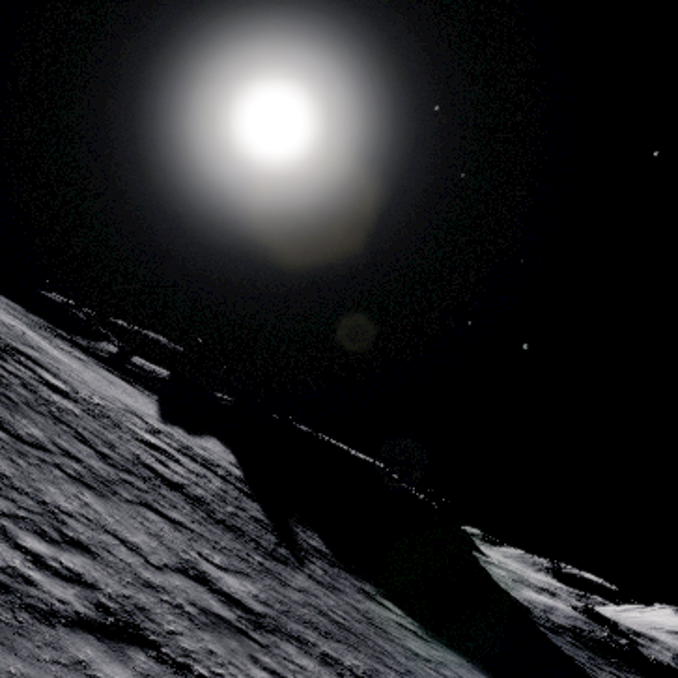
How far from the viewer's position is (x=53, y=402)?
16581 mm

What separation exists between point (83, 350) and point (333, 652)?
28.2m

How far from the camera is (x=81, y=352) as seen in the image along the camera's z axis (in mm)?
33049

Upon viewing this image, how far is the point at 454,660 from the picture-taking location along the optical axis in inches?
600

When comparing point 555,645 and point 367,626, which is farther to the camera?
point 555,645

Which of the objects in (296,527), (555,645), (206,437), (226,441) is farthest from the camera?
(555,645)

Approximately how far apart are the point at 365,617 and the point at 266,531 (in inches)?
160

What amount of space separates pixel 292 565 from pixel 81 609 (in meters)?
8.52

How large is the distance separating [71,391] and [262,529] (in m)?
8.08

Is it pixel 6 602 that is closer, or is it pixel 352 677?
pixel 6 602

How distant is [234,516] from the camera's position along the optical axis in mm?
16259

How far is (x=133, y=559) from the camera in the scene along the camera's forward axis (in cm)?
934

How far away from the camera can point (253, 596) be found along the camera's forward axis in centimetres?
1086

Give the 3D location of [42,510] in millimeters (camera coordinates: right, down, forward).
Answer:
(-4461, 2658, 9142)

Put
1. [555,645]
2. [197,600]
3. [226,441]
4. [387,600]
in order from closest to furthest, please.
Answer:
[197,600]
[387,600]
[226,441]
[555,645]

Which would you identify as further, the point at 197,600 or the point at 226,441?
the point at 226,441

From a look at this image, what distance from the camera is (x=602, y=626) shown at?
53.1m

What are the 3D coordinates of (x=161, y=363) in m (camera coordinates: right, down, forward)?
(-14.30, 2.32, 49.75)

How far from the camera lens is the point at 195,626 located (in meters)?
8.25

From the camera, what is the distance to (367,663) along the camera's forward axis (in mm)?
10890

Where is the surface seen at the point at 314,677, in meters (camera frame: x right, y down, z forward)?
(-0.36, 5.30, 8.91)

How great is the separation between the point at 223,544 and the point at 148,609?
17.0 ft

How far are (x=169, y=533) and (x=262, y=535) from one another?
16.2ft
